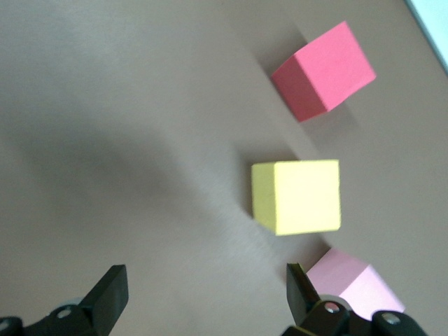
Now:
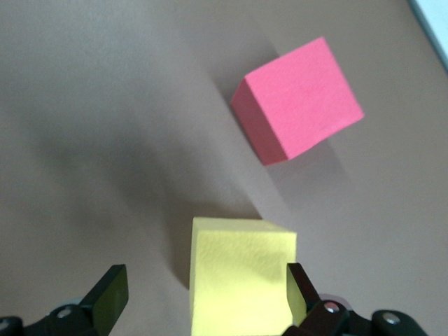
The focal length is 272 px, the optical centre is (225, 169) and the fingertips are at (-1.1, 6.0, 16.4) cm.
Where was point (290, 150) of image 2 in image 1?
[329, 104]
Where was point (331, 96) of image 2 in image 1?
[353, 64]
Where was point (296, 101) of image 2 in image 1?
[330, 69]
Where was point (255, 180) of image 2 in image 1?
[293, 133]
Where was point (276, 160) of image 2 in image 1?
[313, 115]
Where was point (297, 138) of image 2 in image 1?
[333, 95]
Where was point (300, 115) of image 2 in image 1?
[334, 79]
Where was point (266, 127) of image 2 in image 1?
[309, 89]
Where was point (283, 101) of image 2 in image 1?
[321, 70]
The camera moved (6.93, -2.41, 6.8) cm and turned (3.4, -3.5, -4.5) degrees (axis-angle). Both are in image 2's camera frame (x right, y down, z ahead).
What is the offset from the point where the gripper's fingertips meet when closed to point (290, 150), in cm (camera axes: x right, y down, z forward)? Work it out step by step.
Match in image 1: (329, 104)
Lens distortion: small
Without the rotation = (329, 104) rotated by (-3.4, 3.5, 4.5) degrees = (351, 128)
Shift in x = 351 - 290 = 61 px
Pixels from centre = 351 - 225 = 126 px
Depth = (focal length × move right - pixels from centre × move ahead) / shift = (272 × 6.93 - 126 × 6.8) / 61 = (1884.96 - 856.8) / 61 = 1028.16 / 61 = 16.9 cm
Right of the camera = (x - centre x) × depth / focal length = (290 - 225) × 16.9 / 272 = 4.0 cm
Down from the camera = (y - centre y) × depth / focal length = (150 - 169) × 16.9 / 272 = -1.2 cm
From the fingertips = (right, down, depth) - fingertips = (4.0, -1.2, 16.9) - (-1.1, 6.0, 16.4) = (5.1, -7.2, 0.5) cm
Between the fingers? no
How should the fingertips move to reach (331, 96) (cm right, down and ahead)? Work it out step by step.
Match in image 1: (353, 64)
Lens distortion: small
Without the rotation = (353, 64) rotated by (-3.4, 3.5, 4.5) degrees = (378, 90)
Shift in x = 378 - 331 = 47 px
Pixels from centre = 378 - 225 = 153 px
Depth = (focal length × move right - pixels from centre × move ahead) / shift = (272 × 6.93 - 153 × 6.8) / 47 = (1884.96 - 1040.4) / 47 = 844.56 / 47 = 18.0 cm
Right of the camera = (x - centre x) × depth / focal length = (331 - 225) × 18.0 / 272 = 7.0 cm
Down from the camera = (y - centre y) × depth / focal length = (96 - 169) × 18.0 / 272 = -4.8 cm
From the fingertips = (right, down, depth) - fingertips = (7.0, -4.8, 18.0) - (-1.1, 6.0, 16.4) = (8.1, -10.8, 1.6) cm
Between the fingers? no
